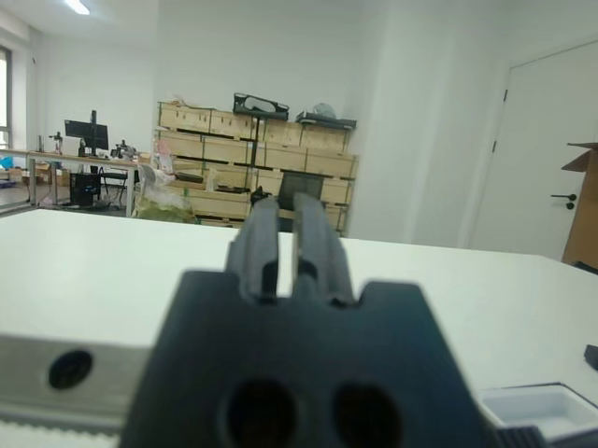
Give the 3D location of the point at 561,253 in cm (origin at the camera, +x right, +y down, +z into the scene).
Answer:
(199.2, 20.4, 193.8)

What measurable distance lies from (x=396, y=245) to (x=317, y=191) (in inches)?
78.98

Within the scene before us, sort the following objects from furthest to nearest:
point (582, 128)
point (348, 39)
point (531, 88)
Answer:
point (348, 39)
point (531, 88)
point (582, 128)

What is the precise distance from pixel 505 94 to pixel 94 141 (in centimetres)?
433.6

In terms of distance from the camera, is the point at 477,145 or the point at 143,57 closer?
the point at 477,145

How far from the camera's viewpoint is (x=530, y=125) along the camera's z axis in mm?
2264

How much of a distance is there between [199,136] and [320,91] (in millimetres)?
1576

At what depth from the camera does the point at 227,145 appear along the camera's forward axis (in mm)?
3138

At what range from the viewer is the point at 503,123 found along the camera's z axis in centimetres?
252.4

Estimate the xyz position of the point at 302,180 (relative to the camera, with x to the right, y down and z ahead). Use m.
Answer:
(0.169, -0.437, 2.690)

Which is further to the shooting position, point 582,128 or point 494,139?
point 494,139

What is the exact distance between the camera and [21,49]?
345.0 cm

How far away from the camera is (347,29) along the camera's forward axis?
3.286 meters

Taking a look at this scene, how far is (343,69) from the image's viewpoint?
3.363 metres

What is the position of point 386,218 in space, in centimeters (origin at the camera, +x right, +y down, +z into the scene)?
(107.0, -6.8, 290.8)

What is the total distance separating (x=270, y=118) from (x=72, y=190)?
2.512m

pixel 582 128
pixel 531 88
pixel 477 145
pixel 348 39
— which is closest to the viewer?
pixel 582 128

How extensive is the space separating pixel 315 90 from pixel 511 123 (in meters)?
2.057

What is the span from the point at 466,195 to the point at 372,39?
1879 millimetres

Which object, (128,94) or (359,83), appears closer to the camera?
(359,83)

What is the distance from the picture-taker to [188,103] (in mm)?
3322

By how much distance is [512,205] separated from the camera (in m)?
2.357

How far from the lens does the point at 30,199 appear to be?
318.8 cm
